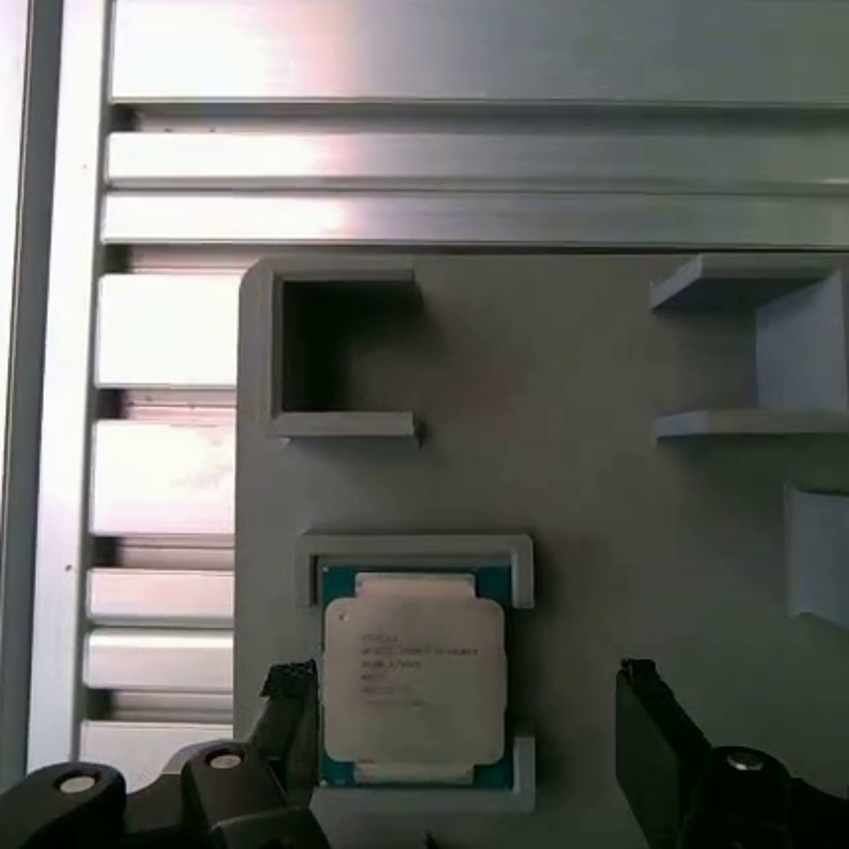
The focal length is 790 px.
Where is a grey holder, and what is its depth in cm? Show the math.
Pixel: (792, 301)
Edge pixels: (752, 256), (757, 433)
Size in pixels = √((757 - 752)² + (433 - 256)²) = 177 px
True size ≈ 3.8 cm
Distance from the camera = focal length × true size / size in pixels = 790 × 3.8 / 177 = 17.0 cm
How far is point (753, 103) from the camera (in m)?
0.21
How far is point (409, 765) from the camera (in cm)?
18.4
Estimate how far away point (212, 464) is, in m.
0.21
